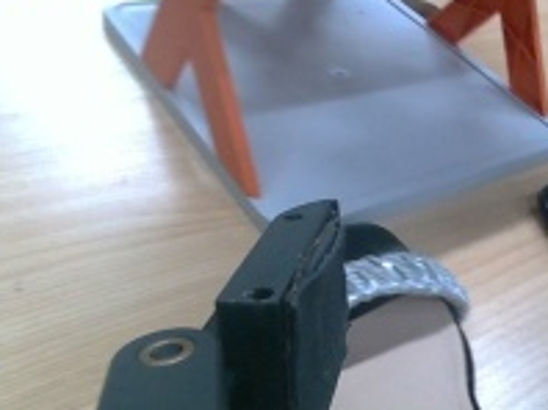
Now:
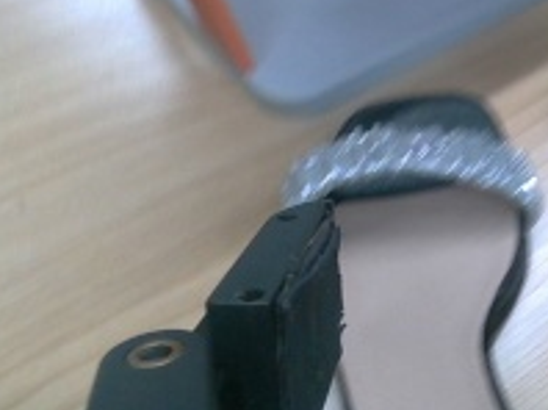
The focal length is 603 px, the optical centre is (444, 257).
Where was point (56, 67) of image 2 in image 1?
[74, 169]
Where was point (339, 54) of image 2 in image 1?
[334, 194]
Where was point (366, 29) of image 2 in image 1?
[360, 177]
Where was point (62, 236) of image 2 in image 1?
[54, 320]
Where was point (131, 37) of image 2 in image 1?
[147, 153]
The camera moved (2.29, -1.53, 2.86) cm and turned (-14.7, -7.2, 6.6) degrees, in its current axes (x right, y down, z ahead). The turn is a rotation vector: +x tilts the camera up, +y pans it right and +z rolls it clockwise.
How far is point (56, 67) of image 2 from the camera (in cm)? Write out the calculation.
Same point in image 1: (74, 169)
Lens distortion: small
With the camera's turn undone = (74, 169) rotated by (14.7, 7.2, -6.6) degrees = (136, 54)
Parallax in x = 136 - 56 = 80 px
Pixels from centre = 136 - 444 = -308 px
Depth = (focal length · move right - pixels from centre · move ahead) / parallax = (603 · 2.29 - (-308) · 2.86) / 80 = (1380.87 - (-880.88)) / 80 = 2261.75 / 80 = 28.3 cm
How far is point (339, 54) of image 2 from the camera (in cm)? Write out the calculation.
Same point in image 1: (334, 194)
Lens distortion: small
With the camera's turn undone = (334, 194) rotated by (14.7, 7.2, -6.6) degrees = (391, 42)
Parallax in x = 391 - 339 = 52 px
Pixels from centre = 391 - 444 = -53 px
Depth = (focal length · move right - pixels from centre · move ahead) / parallax = (603 · 2.29 - (-53) · 2.86) / 52 = (1380.87 - (-151.58)) / 52 = 1532.45 / 52 = 29.5 cm
